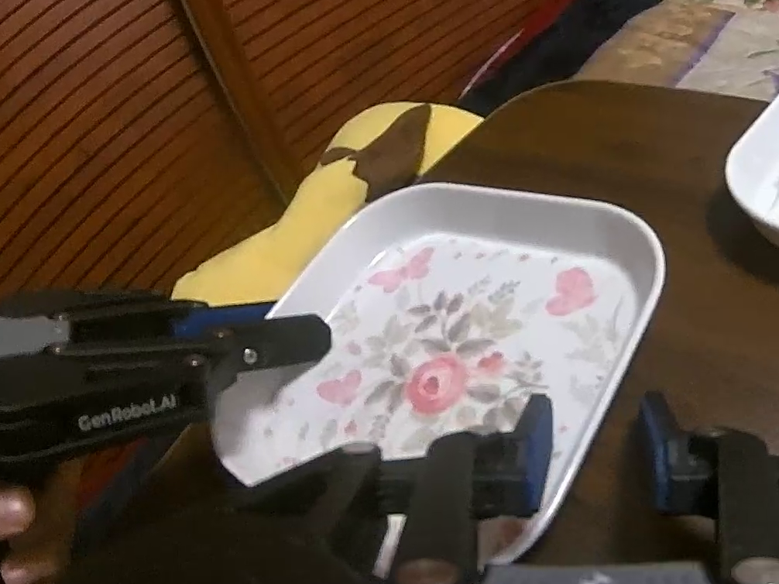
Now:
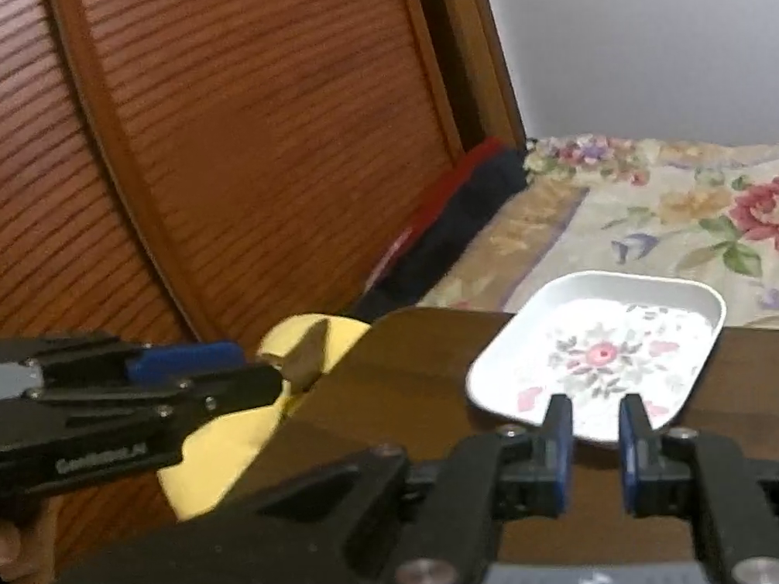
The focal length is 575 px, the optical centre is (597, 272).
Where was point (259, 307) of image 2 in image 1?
[329, 106]
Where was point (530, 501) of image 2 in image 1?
on the gripper
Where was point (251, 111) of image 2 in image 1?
out of view
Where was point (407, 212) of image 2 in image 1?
[517, 14]
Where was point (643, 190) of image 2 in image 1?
out of view
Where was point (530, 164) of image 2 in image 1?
out of view
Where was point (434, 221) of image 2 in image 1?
[549, 26]
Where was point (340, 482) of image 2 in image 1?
on the gripper
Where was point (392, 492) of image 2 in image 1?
on the gripper
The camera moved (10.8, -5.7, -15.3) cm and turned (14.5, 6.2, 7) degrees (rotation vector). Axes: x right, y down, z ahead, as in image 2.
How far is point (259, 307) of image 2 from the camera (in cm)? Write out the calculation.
In image 1: (329, 106)
Lens distortion: too large to triangulate
Depth by eye ≈ 81.7 cm
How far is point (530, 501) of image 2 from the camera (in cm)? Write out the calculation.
In image 1: it moves with the camera, so can't triangulate
Depth by eye ≈ 9.7 cm
